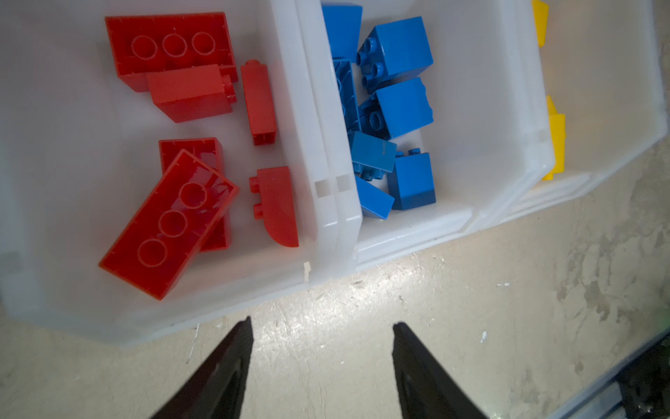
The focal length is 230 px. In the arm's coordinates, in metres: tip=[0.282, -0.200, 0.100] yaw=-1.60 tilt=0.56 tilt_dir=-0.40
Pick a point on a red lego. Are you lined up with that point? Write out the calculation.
Red lego: pixel (157, 245)
Going straight down, the gripper lands at: (302, 295)
Gap right in the image ≈ -0.075 m
Gap up in the image ≈ 0.032 m
Image right, in the arm's axes = (cos(yaw), sin(yaw)) = (cos(-1.60), sin(-1.60)) = (-0.029, -1.000)
Image up, in the arm's axes = (-sin(yaw), cos(yaw)) = (1.000, -0.029)
Move = gap right · image right + gap up · image up = -0.075 · (-0.029, -1.000) + 0.032 · (1.000, -0.029) = (0.034, 0.074) m
New position = tip + move = (0.282, -0.200) + (0.034, 0.074) = (0.316, -0.126) m
Distance to move = √(0.034² + 0.074²) = 0.081 m
Lined up (within 0.02 m)? 0.081 ≥ 0.02, so no
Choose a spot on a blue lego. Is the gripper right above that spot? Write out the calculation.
Blue lego: pixel (394, 56)
Going straight down, the gripper lands at: (302, 295)
Gap right in the image ≈ 0.063 m
Gap up in the image ≈ 0.148 m
Image right, in the arm's axes = (cos(yaw), sin(yaw)) = (cos(-1.60), sin(-1.60)) = (-0.029, -1.000)
Image up, in the arm's axes = (-sin(yaw), cos(yaw)) = (1.000, -0.029)
Move = gap right · image right + gap up · image up = 0.063 · (-0.029, -1.000) + 0.148 · (1.000, -0.029) = (0.146, -0.067) m
New position = tip + move = (0.282, -0.200) + (0.146, -0.067) = (0.428, -0.267) m
Distance to move = √(0.146² + (-0.067)²) = 0.161 m
Lined up (within 0.02 m)? 0.161 ≥ 0.02, so no
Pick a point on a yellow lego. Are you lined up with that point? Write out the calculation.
Yellow lego: pixel (557, 118)
Going straight down, the gripper lands at: (302, 295)
Gap right in the image ≈ 0.216 m
Gap up in the image ≈ 0.121 m
Image right, in the arm's axes = (cos(yaw), sin(yaw)) = (cos(-1.60), sin(-1.60)) = (-0.029, -1.000)
Image up, in the arm's axes = (-sin(yaw), cos(yaw)) = (1.000, -0.029)
Move = gap right · image right + gap up · image up = 0.216 · (-0.029, -1.000) + 0.121 · (1.000, -0.029) = (0.115, -0.220) m
New position = tip + move = (0.282, -0.200) + (0.115, -0.220) = (0.397, -0.420) m
Distance to move = √(0.115² + (-0.220)²) = 0.248 m
Lined up (within 0.02 m)? 0.248 ≥ 0.02, so no
